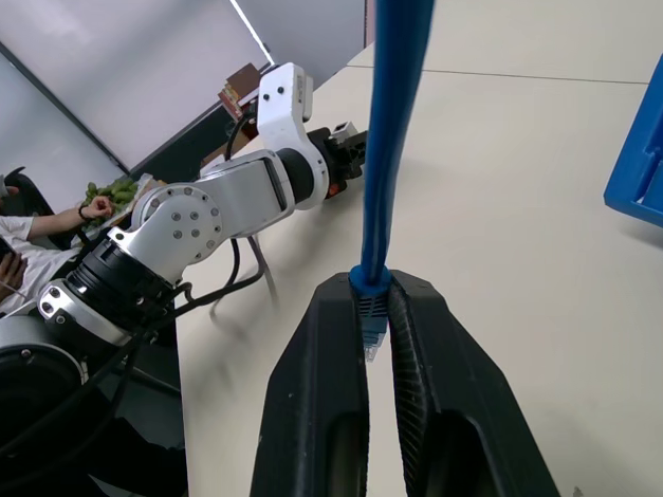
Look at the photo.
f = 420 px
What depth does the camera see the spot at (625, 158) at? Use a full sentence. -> The range from the camera to the spot at (625, 158) is 0.187 m.
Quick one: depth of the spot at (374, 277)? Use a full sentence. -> Along the camera's viewing axis, the spot at (374, 277) is 0.090 m out.
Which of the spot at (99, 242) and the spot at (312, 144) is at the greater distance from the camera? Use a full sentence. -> Out of the spot at (99, 242) and the spot at (312, 144), the one further from the camera is the spot at (312, 144).
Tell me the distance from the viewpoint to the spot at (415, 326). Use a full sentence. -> The distance from the camera to the spot at (415, 326) is 0.072 m.
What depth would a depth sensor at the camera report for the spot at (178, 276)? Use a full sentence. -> The range from the camera to the spot at (178, 276) is 0.294 m.
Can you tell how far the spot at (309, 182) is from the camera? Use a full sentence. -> The depth of the spot at (309, 182) is 0.351 m.
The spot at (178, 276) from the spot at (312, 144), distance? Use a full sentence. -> Measured in 3D, the distance from the spot at (178, 276) to the spot at (312, 144) is 0.158 m.
